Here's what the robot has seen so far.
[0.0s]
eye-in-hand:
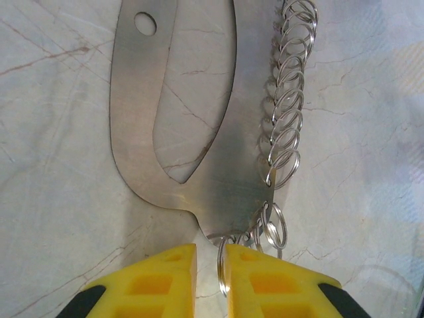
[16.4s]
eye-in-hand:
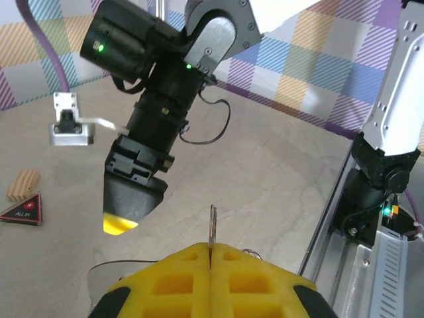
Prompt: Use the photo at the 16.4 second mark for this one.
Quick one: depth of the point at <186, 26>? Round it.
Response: 9 inches.

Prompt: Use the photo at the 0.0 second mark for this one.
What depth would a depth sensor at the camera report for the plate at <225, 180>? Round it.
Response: 4 inches.

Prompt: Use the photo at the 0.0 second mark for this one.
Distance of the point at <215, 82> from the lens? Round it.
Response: 4 inches.

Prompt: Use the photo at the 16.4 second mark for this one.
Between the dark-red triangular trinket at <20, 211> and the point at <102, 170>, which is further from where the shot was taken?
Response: The point at <102, 170>.

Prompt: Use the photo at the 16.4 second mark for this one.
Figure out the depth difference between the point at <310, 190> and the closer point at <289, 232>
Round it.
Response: 3 inches.

